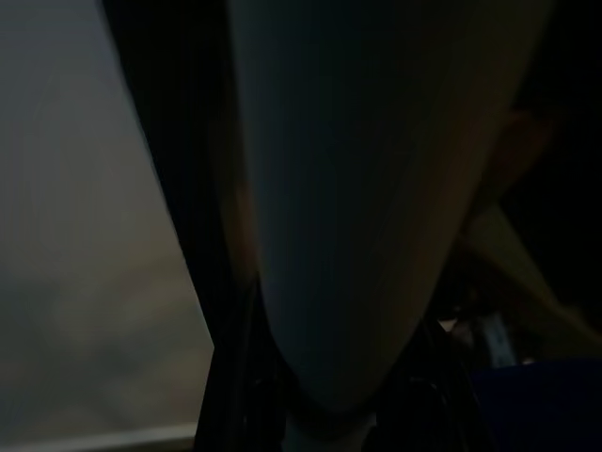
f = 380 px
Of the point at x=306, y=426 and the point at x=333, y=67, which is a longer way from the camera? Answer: the point at x=306, y=426
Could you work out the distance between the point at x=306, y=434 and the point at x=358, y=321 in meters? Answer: 0.034 m
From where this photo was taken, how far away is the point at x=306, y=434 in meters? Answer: 0.078 m
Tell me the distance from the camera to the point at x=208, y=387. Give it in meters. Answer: 0.065 m
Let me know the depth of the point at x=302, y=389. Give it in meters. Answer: 0.071 m
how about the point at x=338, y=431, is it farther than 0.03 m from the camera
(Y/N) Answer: Y
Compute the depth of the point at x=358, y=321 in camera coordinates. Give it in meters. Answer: 0.061 m
